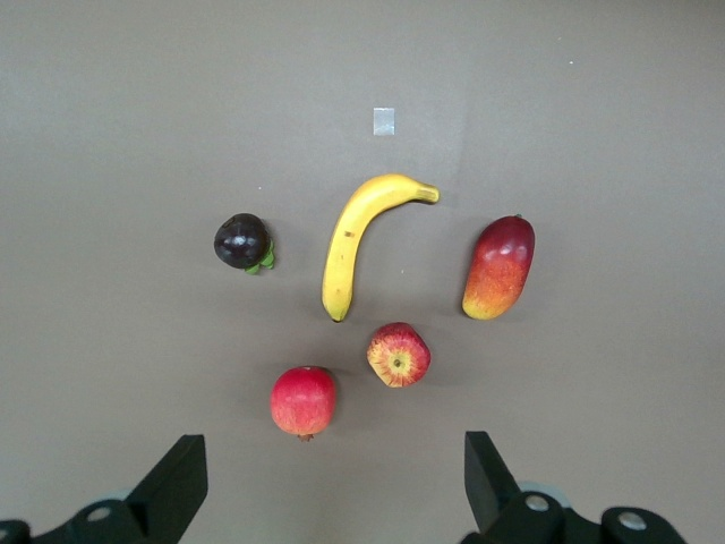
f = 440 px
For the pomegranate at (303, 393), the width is 0.072 metres.
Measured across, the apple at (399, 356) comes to 0.061 metres.
